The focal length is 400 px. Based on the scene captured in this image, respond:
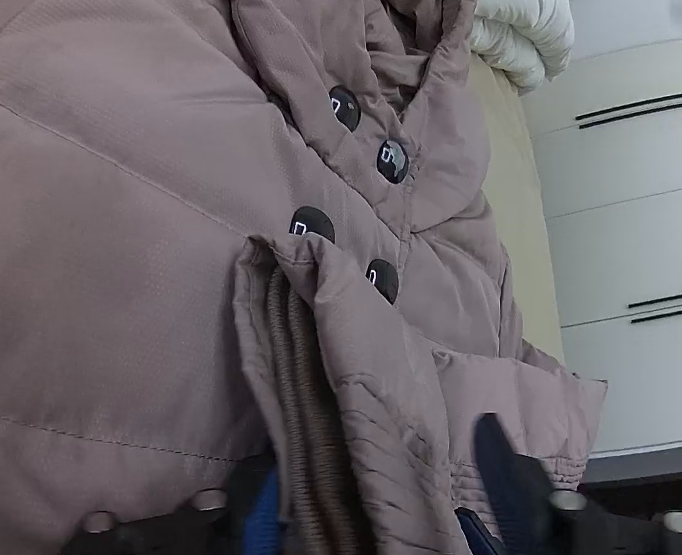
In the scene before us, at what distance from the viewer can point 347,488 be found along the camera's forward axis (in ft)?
0.303

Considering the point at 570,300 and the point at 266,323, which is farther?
the point at 570,300

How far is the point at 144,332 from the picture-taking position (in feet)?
0.305

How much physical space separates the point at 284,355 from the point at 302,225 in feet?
0.197

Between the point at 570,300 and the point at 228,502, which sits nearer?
the point at 228,502

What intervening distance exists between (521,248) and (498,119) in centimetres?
28.4

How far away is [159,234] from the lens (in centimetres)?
10.1

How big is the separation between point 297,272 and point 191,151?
5.2 cm

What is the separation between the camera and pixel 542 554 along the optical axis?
0.185ft

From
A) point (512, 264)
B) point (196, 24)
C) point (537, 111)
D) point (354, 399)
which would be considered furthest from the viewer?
point (537, 111)

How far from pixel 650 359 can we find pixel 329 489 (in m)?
1.597

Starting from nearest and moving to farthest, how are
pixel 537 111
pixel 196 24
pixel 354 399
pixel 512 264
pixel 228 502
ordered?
1. pixel 228 502
2. pixel 354 399
3. pixel 196 24
4. pixel 512 264
5. pixel 537 111

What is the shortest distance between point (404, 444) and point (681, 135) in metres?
2.052

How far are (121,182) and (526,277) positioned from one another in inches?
24.40

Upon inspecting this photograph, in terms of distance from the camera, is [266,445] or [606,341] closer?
[266,445]

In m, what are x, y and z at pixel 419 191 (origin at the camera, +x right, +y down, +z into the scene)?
(0.050, -0.057, 0.253)

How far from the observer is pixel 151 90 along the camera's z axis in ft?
0.357

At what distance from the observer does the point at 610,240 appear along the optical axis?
1.369 m

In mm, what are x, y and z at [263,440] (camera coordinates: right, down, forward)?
(-26, 52, 120)

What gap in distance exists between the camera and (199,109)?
12.4cm

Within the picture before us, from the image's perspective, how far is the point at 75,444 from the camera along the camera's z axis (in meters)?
0.074

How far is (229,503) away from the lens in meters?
0.075

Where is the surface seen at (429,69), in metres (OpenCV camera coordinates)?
(0.063, -0.162, 0.269)
